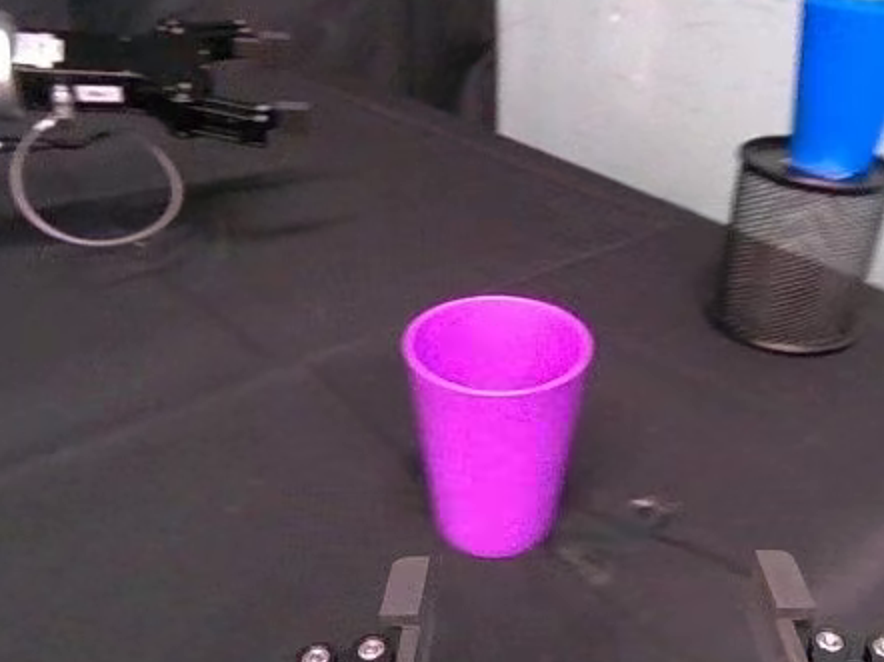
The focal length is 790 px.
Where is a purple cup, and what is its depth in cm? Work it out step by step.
Position in the image: (499, 365)
Edges: (498, 297), (498, 557)
Span in pixels = 557 - 297 = 260 px
True span: about 9.7 cm
Distance = focal length * true span / span in pixels = 790 * 9.7 / 260 = 29.5 cm
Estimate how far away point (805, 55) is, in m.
0.396
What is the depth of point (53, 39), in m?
0.430
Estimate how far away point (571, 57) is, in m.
1.035
